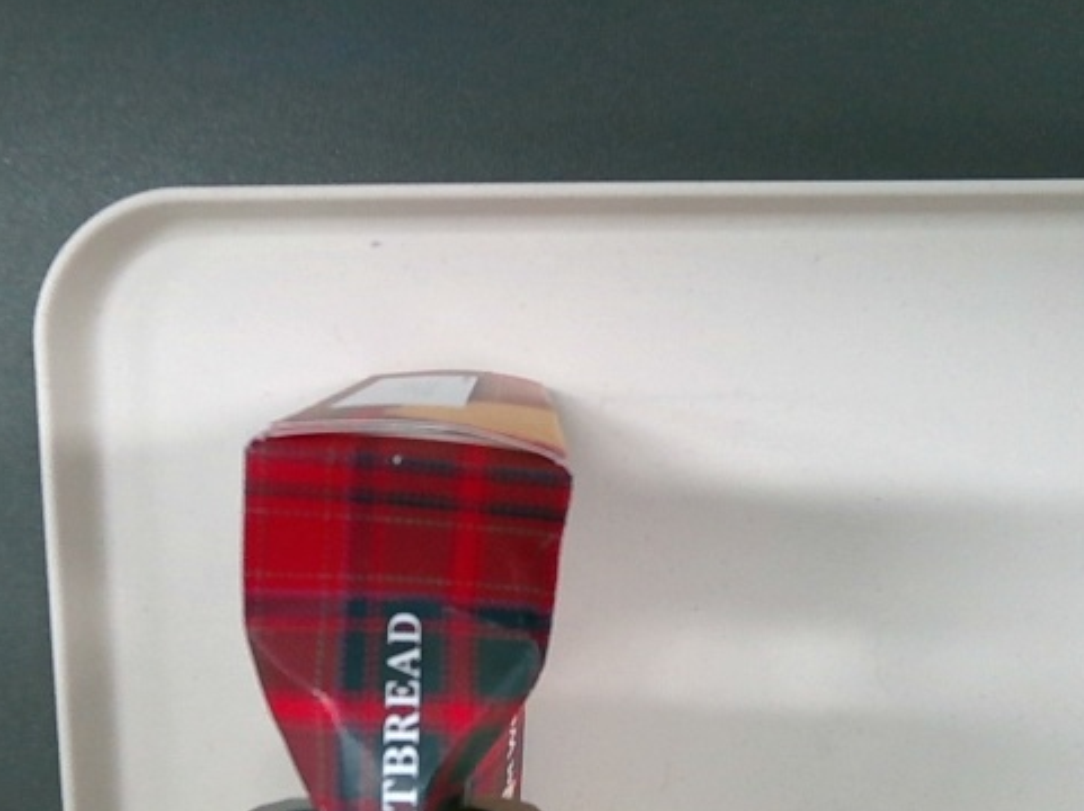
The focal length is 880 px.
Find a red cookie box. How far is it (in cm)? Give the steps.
Position in the image: (406, 595)
Opposite edges: (262, 683), (535, 683)
Span in pixels = 535 - 262 = 273 px
Real span ≈ 3.4 cm
Depth = focal length · real span / span in pixels = 880 · 3.4 / 273 = 11.0 cm
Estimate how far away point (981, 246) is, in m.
0.207
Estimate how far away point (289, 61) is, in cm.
20.3
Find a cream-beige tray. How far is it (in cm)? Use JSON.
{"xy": [816, 370], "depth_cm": 21.0}
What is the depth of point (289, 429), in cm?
11.2
